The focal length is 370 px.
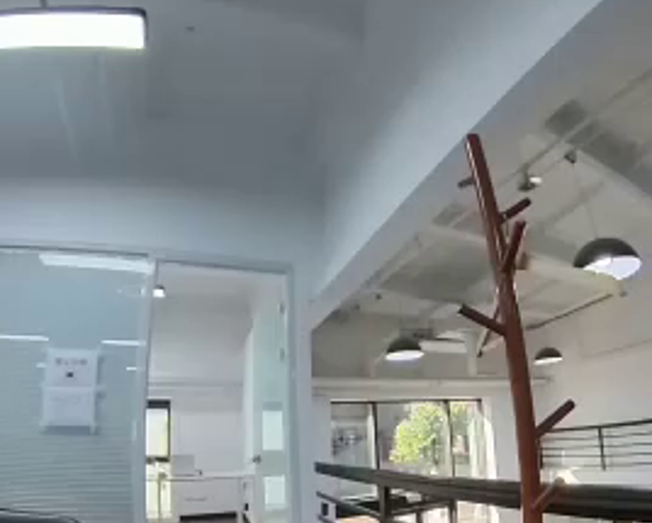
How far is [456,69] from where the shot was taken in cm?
146.4

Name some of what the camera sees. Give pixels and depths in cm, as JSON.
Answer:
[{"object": "stand", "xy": [507, 341], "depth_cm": 56.9}]

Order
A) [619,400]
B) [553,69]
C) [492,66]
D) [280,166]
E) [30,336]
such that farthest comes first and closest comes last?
[619,400], [280,166], [30,336], [492,66], [553,69]

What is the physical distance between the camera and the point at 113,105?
8.678 ft

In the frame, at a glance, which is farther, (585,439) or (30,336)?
(585,439)

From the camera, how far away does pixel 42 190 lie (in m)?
2.396

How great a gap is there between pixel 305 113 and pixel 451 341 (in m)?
4.176

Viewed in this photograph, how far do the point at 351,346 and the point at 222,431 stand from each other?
7.899 feet

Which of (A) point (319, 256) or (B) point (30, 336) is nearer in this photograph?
(B) point (30, 336)

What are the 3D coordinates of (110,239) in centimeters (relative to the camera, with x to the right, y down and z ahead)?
(-147.7, -20.0, 241.0)

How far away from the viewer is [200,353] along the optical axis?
446.6 centimetres

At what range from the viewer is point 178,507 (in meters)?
3.774

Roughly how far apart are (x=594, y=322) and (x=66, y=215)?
708.8cm

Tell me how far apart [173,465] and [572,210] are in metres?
5.828

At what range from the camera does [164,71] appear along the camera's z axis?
2633 mm

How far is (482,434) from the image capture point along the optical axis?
19.713ft

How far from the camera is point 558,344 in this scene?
19.303 feet

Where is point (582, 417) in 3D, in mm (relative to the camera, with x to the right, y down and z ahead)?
(4579, 2558, 5238)
